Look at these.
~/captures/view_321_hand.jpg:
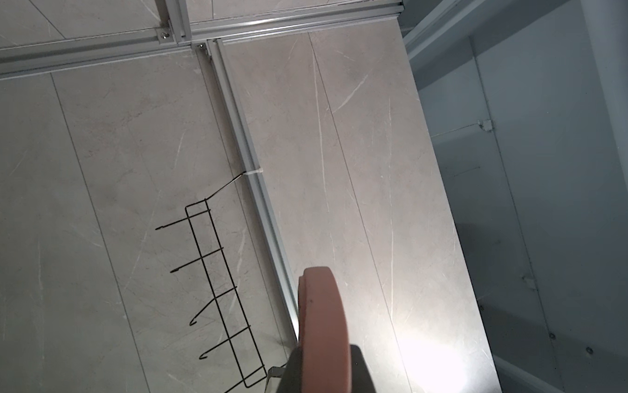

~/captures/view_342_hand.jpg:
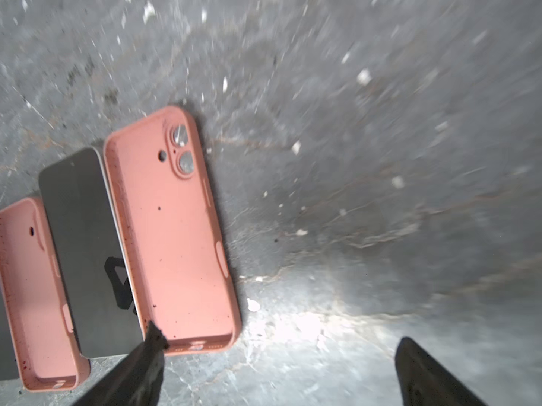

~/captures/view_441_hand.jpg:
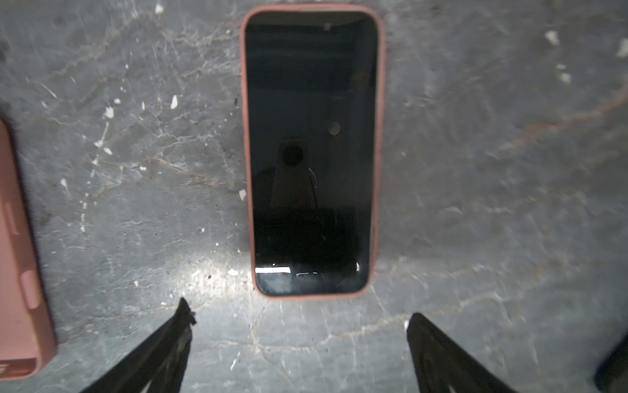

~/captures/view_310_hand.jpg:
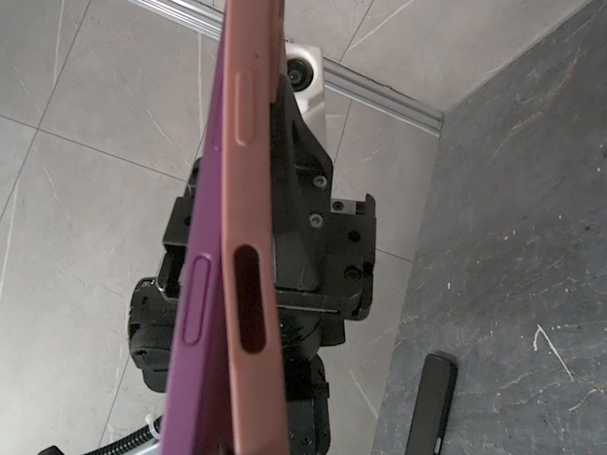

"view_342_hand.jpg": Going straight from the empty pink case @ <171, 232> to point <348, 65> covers 5.9 inches.
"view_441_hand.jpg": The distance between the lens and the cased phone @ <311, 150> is 5.2 inches.
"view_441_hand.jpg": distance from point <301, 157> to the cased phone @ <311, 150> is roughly 0.3 inches
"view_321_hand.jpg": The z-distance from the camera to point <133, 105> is 24.5 inches.
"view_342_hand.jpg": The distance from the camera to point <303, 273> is 5.9 inches.
